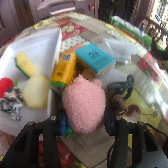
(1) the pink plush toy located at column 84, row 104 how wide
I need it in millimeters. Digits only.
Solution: 51
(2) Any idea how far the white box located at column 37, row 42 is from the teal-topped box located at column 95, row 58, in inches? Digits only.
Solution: 9.7
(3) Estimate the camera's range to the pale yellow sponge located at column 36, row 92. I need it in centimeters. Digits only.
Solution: 12.2
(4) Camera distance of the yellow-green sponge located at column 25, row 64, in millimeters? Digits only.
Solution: 119
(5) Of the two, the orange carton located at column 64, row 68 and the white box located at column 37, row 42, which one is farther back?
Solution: white box
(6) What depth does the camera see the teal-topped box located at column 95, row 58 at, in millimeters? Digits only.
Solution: 131
